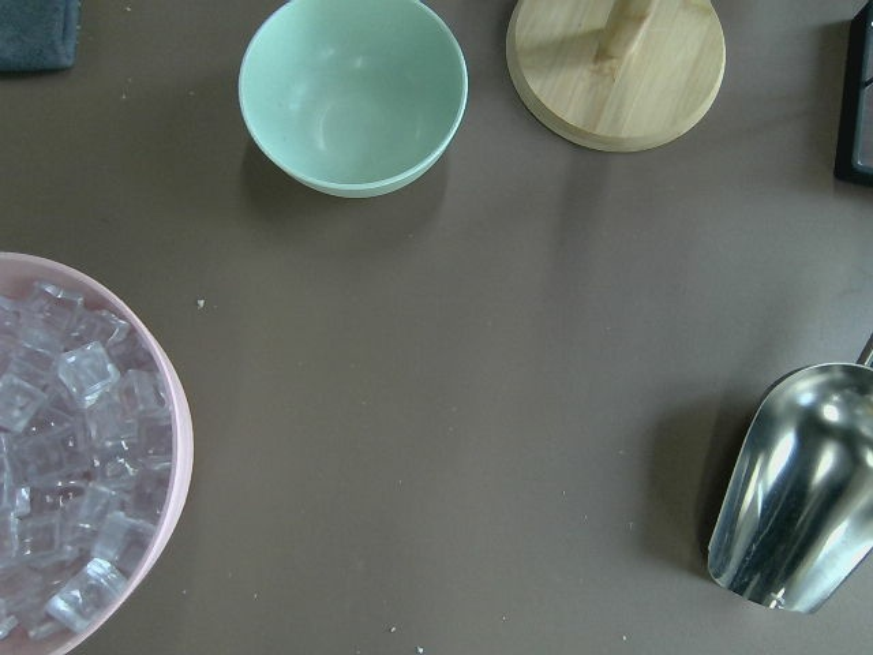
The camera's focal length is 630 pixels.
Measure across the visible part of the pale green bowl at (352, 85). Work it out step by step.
Physical size ≈ 13.2 cm
Opposite edges: (240, 98), (465, 98)
Size in the image = 465 - 240 = 225 px
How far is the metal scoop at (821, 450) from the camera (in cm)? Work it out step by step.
Physical size ≈ 14.5 cm
Opposite edges: (770, 606), (850, 365)
Size in the image = √((850 - 770)² + (606 - 365)²) = 254 px
Distance from the camera = focal length · physical size / size in the image = 630 · 14.5 / 254 = 36.0 cm
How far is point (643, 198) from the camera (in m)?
0.42
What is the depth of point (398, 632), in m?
0.36
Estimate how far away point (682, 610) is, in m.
0.37
